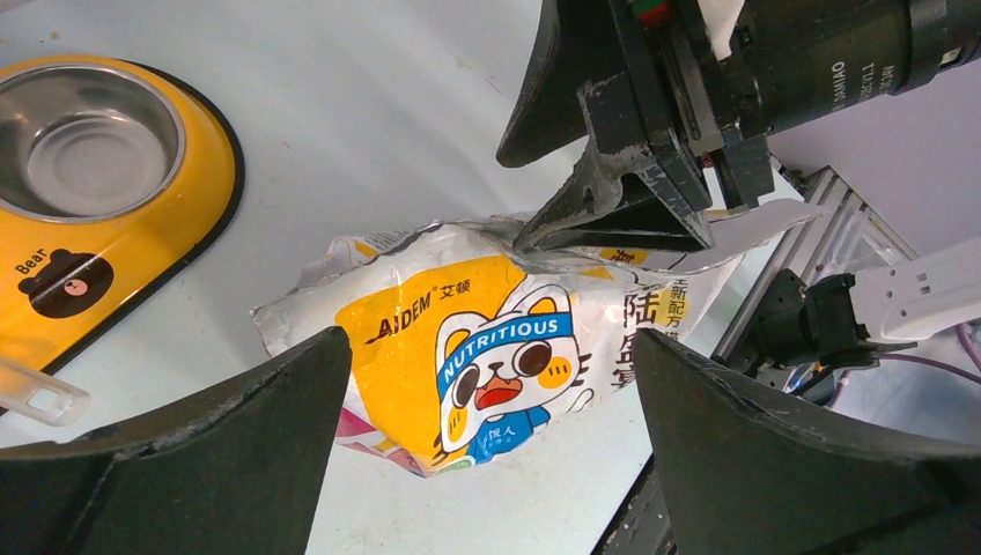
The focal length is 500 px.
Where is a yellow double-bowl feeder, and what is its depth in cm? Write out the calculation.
Position in the image: (120, 153)
Opposite edges: (122, 61), (122, 315)
Size in the image = 315 - 61 = 254 px
True size ~ 21.1 cm
Distance from the camera = focal length * true size / size in the image = 500 * 21.1 / 254 = 41.5 cm
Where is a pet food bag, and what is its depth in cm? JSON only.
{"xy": [492, 330], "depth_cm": 26.9}
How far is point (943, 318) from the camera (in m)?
0.377
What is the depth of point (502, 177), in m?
0.540
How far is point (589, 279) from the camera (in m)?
0.273
